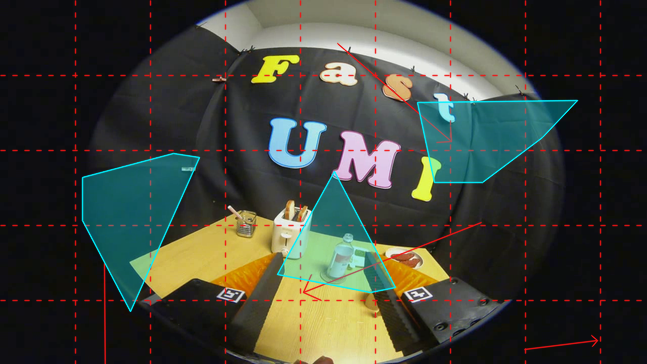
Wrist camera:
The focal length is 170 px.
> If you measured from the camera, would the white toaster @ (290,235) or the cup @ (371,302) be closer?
The cup.
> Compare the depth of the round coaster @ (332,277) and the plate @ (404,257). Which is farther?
My answer is the plate.
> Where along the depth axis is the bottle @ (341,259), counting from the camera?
18 inches from the camera.
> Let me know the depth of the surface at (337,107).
Estimated at 34 inches.
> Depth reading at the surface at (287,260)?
22 inches from the camera.
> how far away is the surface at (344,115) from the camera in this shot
I'd estimate 34 inches.
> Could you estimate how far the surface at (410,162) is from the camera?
Depth: 36 inches.
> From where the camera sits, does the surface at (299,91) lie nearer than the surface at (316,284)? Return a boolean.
false
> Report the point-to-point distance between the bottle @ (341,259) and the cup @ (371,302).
The distance is about 7 inches.
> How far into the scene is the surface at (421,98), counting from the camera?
Somewhere near 34 inches.
